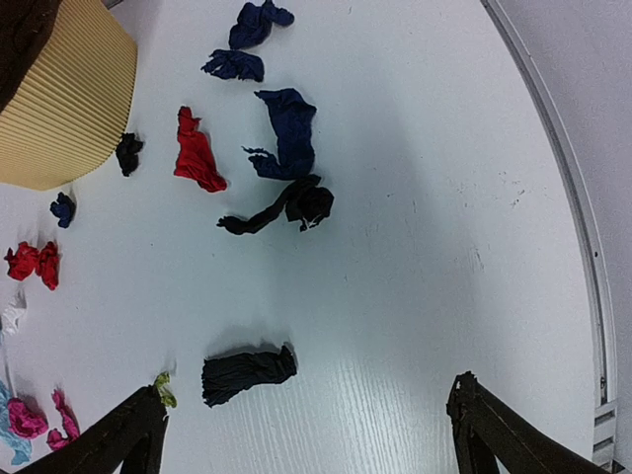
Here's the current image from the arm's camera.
<question>How far above or below the gripper's pointing line is the red scrap at (196, 160) in the wrist camera image? Use a full sentence.</question>
<answer>The TCP, moving up or down in the tool frame to center on the red scrap at (196, 160), needs to go 25 millimeters up.</answer>
<question>How far above or below the gripper's pointing line is the yellow bin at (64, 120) in the wrist camera image? Use a full sentence.</question>
<answer>The TCP, moving up or down in the tool frame to center on the yellow bin, needs to go 76 millimeters up.</answer>
<question>How much further along its pointing direction must the tool tip go to reach the level of the red scrap at (196, 160)? Use a full sentence.</question>
<answer>For the fingertips to be even with the red scrap at (196, 160), the arm must advance 217 millimeters.</answer>
<question>In which lateral direction, left or right, does the yellow bin sit relative to the gripper? Use a full sentence.</question>
<answer>To line up with the yellow bin, the gripper must shift left.</answer>
<question>Is the yellow bin still farther away than 90 millimeters along the line the tool tip is pointing? Answer yes or no.</question>
<answer>Yes</answer>
<question>How far to the side of the end effector does the red scrap at (196, 160) lie? Use a full sentence.</question>
<answer>The side offset from the fingertips to the red scrap at (196, 160) works out to 94 millimeters to the left.</answer>
